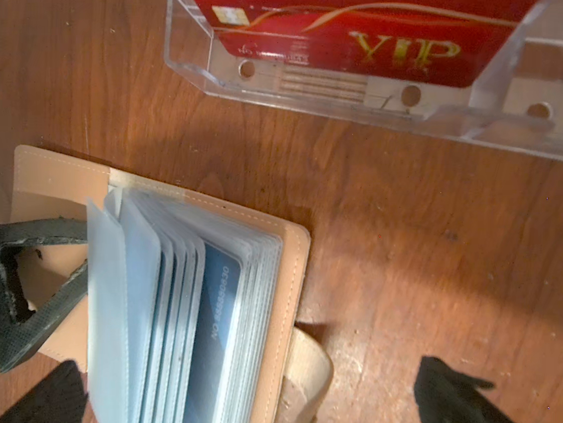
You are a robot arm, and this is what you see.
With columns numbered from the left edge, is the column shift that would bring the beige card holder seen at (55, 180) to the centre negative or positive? Positive
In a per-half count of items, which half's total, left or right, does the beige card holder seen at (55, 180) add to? Left
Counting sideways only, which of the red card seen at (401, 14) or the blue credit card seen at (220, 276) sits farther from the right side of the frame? The blue credit card
